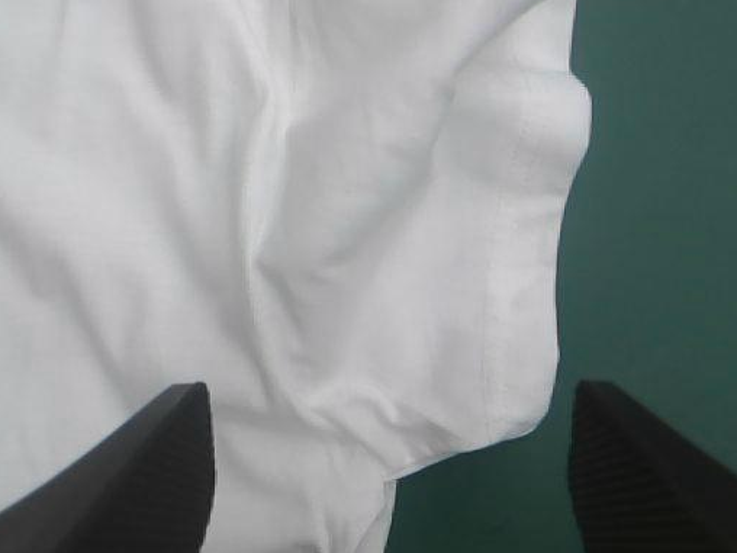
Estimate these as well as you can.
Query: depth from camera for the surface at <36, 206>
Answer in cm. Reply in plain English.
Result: The distance between the lens and the surface at <36, 206> is 24.5 cm.
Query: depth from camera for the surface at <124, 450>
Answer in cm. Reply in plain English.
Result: The distance between the lens and the surface at <124, 450> is 9.6 cm.
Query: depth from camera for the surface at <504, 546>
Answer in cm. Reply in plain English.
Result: The distance between the lens and the surface at <504, 546> is 24.6 cm.
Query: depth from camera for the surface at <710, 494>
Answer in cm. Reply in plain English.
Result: The distance between the lens and the surface at <710, 494> is 8.4 cm.
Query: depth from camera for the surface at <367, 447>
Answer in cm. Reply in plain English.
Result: The distance between the lens and the surface at <367, 447> is 23.8 cm.
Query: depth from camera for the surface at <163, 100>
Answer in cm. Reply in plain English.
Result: The distance between the lens and the surface at <163, 100> is 24.2 cm.
